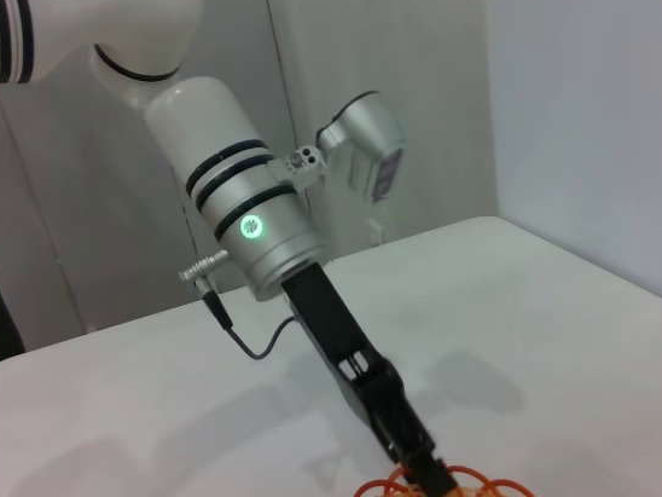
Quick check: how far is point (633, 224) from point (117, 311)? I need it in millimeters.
around 1729 millimeters

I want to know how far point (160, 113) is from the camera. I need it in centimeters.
around 44.6 centimeters

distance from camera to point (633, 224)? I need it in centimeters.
around 67.8 centimeters

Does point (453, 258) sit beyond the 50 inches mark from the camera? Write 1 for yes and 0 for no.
0

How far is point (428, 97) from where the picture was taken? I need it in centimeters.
around 125.7 centimeters

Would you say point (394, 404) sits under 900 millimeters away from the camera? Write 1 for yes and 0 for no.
1

